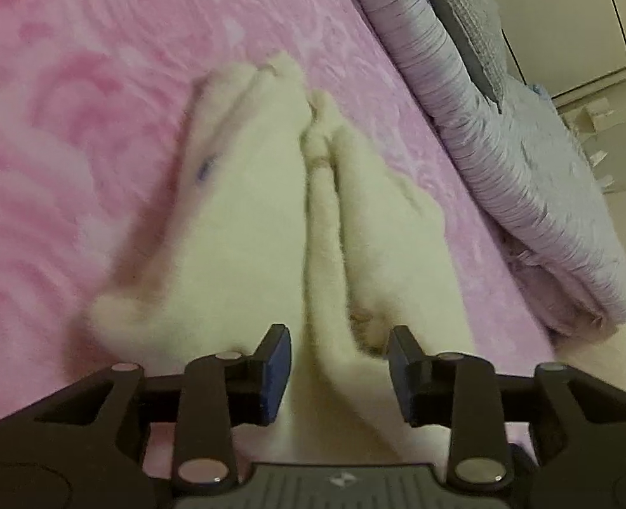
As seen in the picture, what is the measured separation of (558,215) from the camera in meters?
0.92

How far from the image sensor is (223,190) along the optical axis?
0.628 ft

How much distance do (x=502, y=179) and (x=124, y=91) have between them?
804 mm

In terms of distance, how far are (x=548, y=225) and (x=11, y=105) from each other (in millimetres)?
983

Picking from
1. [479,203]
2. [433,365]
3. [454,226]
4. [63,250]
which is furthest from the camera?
[479,203]

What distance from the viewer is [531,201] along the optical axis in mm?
889

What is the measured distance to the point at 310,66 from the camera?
43.6cm

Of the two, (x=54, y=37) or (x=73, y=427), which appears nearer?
(x=73, y=427)

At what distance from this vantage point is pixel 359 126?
49.8cm

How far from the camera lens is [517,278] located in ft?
3.45

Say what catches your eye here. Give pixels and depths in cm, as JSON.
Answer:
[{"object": "rolled lilac quilt", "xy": [479, 115], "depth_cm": 79.1}, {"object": "pink floral bedspread", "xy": [34, 102], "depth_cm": 15.6}]

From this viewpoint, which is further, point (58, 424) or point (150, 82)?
point (150, 82)

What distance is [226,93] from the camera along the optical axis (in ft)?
0.82

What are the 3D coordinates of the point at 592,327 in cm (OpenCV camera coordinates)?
(77.8, 21.6, 115.2)

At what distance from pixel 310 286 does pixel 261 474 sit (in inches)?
5.18

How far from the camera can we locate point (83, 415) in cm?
8.0

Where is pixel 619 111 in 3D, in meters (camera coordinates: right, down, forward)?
(1.427, -0.658, 1.807)

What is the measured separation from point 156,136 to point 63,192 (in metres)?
0.07
